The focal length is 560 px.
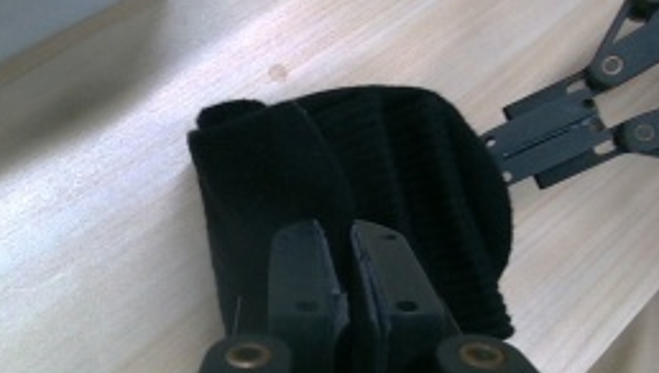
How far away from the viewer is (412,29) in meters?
0.204

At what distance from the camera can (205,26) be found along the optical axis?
17.5 centimetres

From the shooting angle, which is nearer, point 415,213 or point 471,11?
point 415,213

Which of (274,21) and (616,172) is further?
(616,172)

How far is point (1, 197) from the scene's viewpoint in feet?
0.471

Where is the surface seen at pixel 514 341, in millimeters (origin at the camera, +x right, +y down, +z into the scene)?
(65, 55, 197)

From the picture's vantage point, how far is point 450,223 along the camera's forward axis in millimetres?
147

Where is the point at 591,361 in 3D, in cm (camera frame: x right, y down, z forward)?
(9.6, 6.5, 20.8)

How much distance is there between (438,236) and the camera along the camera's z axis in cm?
15.1

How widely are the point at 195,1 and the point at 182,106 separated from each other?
34mm

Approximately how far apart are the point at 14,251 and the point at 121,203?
0.103 feet

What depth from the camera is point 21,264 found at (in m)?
0.142

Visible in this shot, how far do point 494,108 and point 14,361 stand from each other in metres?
0.178

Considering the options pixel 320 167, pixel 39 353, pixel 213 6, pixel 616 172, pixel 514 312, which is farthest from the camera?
pixel 616 172

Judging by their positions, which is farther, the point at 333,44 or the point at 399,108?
the point at 333,44

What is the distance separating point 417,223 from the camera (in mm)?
153

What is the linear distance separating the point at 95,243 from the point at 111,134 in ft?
0.106

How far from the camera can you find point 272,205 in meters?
0.100

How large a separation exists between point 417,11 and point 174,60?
0.294 feet

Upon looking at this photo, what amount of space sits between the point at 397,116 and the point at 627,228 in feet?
0.415

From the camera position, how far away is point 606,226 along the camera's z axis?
0.222 m

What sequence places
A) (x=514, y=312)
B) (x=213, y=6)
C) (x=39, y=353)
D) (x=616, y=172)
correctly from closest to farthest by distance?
(x=39, y=353)
(x=213, y=6)
(x=514, y=312)
(x=616, y=172)

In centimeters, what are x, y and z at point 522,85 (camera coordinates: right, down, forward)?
(7.2, -3.7, 21.9)
